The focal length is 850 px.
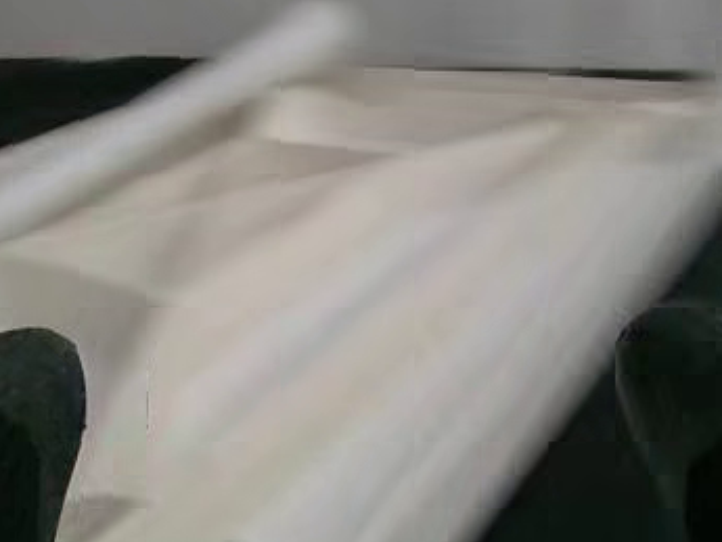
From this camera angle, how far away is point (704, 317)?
94 millimetres

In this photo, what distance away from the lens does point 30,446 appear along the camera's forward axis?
78 mm

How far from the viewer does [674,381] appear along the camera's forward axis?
0.297 feet

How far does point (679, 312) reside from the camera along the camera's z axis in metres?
0.096

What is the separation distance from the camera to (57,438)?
8.4cm

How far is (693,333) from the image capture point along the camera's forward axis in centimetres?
9.1

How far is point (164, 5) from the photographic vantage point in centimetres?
80.1

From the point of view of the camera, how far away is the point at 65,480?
0.291ft

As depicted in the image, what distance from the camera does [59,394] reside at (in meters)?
0.085
